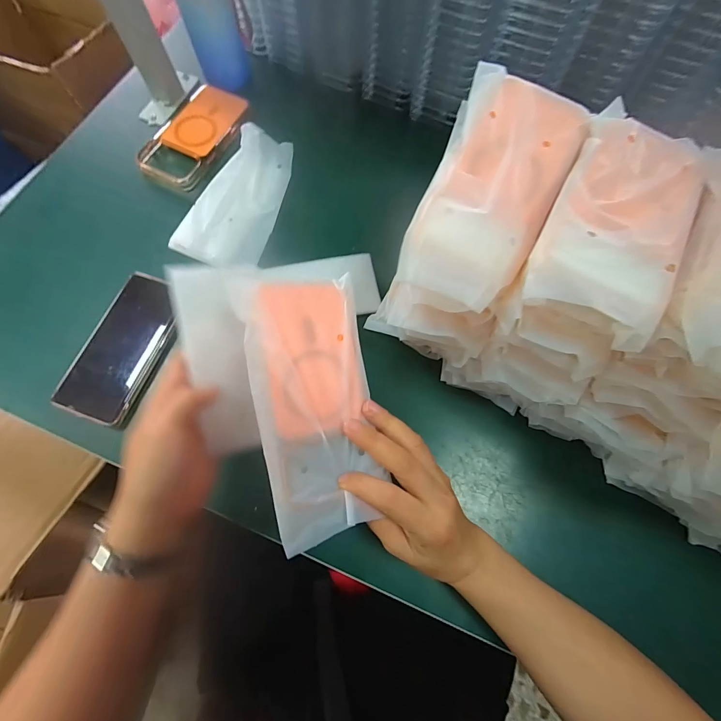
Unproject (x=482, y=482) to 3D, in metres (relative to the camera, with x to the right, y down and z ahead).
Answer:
(0.122, 0.122, 0.343)

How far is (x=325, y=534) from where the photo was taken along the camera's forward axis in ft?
0.788

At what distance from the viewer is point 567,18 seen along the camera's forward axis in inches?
13.43

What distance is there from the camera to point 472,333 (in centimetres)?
29.7

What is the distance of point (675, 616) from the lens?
0.404 metres

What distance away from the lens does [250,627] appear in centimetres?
46.0

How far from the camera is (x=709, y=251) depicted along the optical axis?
20.5 cm

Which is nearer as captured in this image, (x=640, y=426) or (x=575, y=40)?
(x=640, y=426)

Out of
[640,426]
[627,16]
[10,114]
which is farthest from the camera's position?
[10,114]

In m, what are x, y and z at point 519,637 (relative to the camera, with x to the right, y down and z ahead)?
(0.124, 0.216, 0.268)

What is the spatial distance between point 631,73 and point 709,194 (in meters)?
0.228

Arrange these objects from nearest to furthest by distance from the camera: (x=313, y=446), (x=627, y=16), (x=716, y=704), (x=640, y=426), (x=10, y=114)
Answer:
1. (x=313, y=446)
2. (x=640, y=426)
3. (x=627, y=16)
4. (x=716, y=704)
5. (x=10, y=114)

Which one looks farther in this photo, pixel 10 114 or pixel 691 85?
pixel 10 114

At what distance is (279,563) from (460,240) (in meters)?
0.498

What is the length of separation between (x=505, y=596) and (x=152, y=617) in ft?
0.916

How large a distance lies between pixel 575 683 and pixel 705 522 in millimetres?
168

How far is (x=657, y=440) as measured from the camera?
0.271 metres

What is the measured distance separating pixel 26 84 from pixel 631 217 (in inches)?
67.44

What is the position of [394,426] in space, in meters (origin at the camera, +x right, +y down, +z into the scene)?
(0.025, 0.050, 0.260)

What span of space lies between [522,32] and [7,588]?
746 millimetres

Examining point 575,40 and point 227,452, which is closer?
point 227,452

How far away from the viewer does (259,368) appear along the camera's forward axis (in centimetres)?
23.8

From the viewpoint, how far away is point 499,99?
0.262 metres
